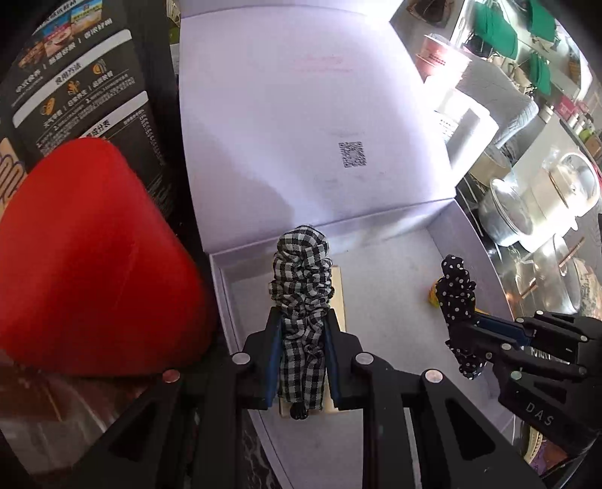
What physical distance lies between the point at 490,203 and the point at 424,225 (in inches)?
4.78

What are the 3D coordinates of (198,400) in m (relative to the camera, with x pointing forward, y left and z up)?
(0.061, 0.034, -0.049)

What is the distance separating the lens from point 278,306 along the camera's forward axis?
0.370 ft

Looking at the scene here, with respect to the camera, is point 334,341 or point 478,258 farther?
point 478,258

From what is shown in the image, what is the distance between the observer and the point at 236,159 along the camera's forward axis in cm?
13.2

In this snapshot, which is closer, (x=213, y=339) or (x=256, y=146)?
(x=256, y=146)

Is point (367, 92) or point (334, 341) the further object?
point (367, 92)

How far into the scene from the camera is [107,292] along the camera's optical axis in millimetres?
52

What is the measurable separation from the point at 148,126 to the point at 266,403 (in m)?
0.169

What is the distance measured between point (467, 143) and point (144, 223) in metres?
0.285

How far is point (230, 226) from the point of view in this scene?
13.6 cm

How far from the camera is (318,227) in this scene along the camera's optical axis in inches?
5.98

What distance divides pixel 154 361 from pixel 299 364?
77 mm

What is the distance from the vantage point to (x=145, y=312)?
7.4 cm

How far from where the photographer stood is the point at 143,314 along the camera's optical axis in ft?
0.240

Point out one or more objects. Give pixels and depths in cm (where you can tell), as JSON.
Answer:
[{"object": "open lilac box", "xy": [466, 233], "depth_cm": 17.8}, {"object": "red canister", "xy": [86, 263]}, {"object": "black printed pouch", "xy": [75, 83]}, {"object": "black-and-white checked scrunchie", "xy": [301, 275], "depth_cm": 11.1}]

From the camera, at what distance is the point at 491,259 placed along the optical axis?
23.0 centimetres

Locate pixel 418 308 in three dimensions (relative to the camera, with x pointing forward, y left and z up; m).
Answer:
(0.190, -0.110, -0.050)
